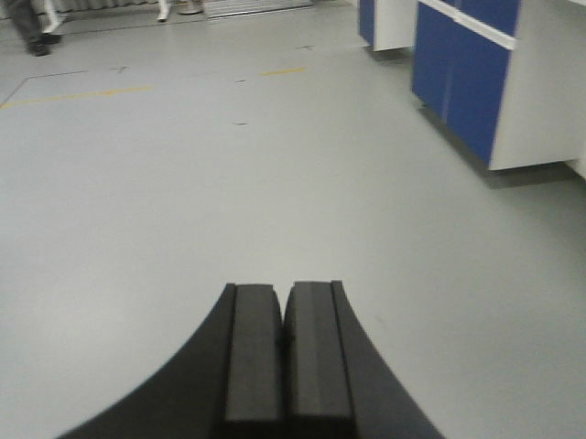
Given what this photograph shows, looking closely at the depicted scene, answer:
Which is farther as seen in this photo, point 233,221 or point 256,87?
point 256,87

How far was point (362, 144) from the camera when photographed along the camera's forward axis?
2.02 metres

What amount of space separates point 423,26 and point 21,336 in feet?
6.32

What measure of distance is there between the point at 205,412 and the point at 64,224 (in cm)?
181.1

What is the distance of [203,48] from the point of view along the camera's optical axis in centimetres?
344.0

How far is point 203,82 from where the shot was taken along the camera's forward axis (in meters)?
2.83

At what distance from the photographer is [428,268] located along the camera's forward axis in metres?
1.36

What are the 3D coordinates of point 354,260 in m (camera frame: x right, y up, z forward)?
(0.229, -0.192, 1.422)

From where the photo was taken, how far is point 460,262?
137.2cm

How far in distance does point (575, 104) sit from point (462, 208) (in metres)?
0.48

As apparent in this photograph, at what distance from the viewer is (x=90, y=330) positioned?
1.28 metres

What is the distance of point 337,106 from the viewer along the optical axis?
237.9 cm

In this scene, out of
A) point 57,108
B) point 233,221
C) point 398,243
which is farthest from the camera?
point 57,108

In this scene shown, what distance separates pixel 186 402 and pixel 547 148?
1759 millimetres

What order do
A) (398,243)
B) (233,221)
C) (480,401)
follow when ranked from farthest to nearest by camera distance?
1. (233,221)
2. (398,243)
3. (480,401)

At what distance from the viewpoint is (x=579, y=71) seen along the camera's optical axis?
1418mm

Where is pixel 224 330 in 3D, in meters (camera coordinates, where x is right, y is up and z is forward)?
(-0.014, -0.032, 0.109)

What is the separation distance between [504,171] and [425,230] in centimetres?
49.1

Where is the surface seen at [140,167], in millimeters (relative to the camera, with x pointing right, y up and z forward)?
(-628, 141, 2016)

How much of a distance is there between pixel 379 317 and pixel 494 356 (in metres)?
0.29

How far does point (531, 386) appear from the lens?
1035mm

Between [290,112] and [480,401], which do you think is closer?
[480,401]

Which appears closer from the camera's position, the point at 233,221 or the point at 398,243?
the point at 398,243
